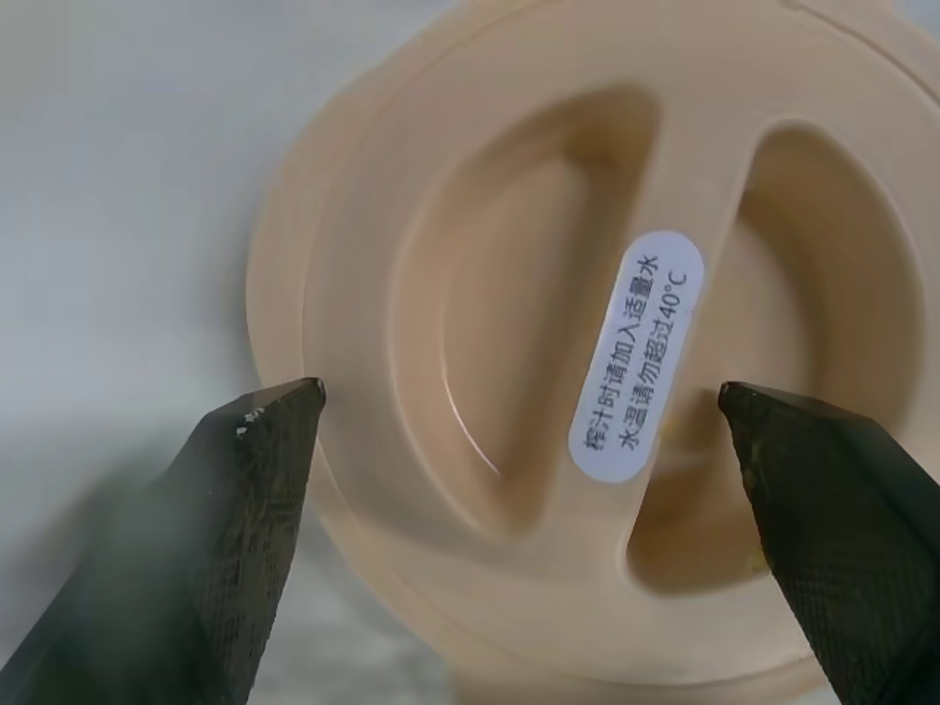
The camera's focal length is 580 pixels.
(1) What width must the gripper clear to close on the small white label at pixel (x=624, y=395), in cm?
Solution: 1.2 cm
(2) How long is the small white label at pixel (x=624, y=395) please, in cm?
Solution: 3.8 cm
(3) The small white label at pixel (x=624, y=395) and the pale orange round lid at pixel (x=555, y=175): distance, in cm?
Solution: 4.1 cm
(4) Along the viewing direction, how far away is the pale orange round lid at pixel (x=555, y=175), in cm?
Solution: 10.1 cm
